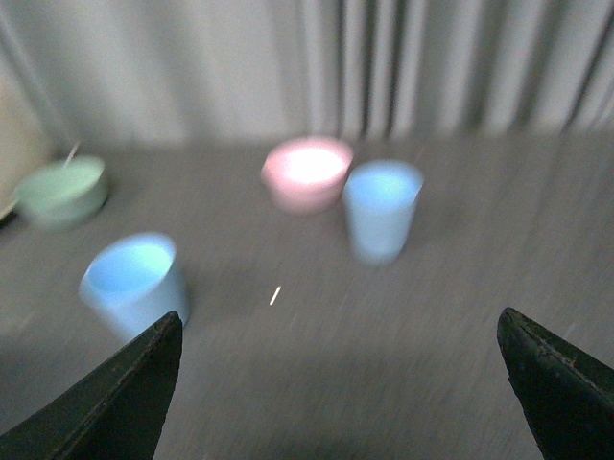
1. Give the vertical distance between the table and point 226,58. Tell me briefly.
Its height is 6.0 in.
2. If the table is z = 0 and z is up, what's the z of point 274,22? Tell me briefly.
It's 8.0 in up.
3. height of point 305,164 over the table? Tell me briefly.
It's 1.1 in up.
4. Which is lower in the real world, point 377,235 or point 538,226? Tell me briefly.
It's point 538,226.
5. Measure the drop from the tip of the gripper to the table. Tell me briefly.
I'd estimate 8.6 in.
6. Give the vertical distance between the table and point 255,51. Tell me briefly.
It's 6.4 in up.
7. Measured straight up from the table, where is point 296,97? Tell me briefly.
It's 3.4 in up.
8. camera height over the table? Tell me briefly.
The camera is at 11.7 in.
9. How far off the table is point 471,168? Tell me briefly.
Its height is 0.0 in.
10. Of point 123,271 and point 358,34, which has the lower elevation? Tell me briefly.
It's point 123,271.
